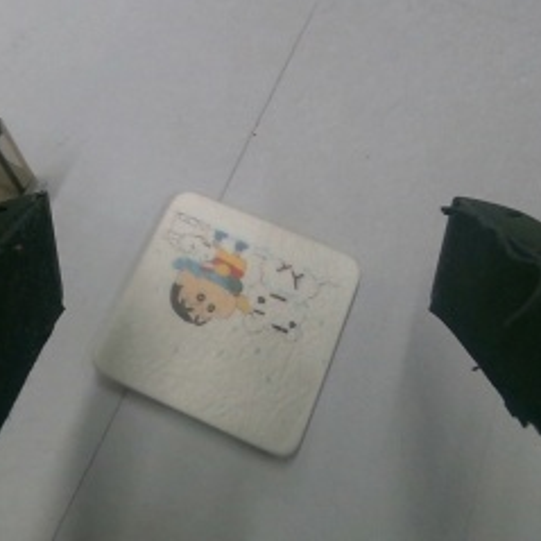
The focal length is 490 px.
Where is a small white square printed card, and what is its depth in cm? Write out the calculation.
Pixel: (227, 320)
Edge pixels: (130, 281), (329, 362)
Apparent span = √((329 − 130)² + (362 − 281)²) = 215 px
Physical span ≈ 5.7 cm
Distance from the camera = focal length × physical span ÷ apparent span = 490 × 5.7 ÷ 215 = 13.0 cm
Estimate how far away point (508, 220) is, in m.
0.083
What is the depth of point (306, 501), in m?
0.121
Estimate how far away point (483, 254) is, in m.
0.083
